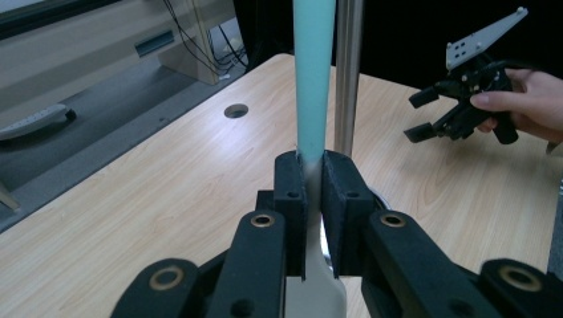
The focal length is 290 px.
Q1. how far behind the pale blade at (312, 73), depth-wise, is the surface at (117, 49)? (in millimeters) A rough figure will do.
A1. 1267 mm

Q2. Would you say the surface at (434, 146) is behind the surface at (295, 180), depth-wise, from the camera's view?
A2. yep

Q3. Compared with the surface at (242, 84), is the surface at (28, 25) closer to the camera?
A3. nope

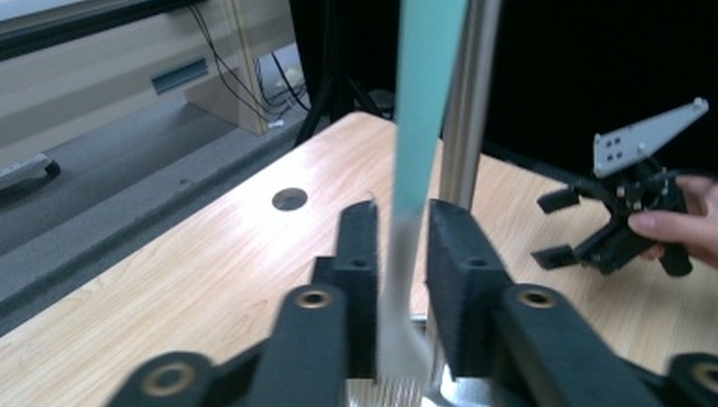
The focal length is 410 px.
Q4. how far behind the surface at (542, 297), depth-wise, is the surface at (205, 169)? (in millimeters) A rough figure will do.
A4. 1631 mm

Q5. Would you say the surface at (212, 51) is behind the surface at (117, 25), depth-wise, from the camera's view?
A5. yep

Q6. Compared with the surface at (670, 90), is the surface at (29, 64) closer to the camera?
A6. nope

